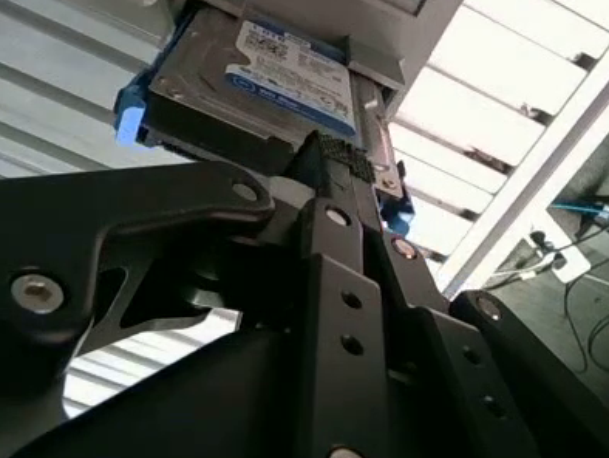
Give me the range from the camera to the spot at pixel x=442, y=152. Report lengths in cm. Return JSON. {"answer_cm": 39.3}
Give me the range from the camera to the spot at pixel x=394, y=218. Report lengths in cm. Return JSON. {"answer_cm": 22.5}
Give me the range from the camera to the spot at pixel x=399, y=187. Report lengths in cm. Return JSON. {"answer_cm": 23.7}
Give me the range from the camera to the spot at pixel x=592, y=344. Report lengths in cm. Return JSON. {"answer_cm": 160.3}
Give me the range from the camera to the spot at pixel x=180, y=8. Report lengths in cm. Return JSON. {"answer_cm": 30.2}
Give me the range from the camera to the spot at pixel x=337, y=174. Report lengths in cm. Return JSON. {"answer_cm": 14.8}
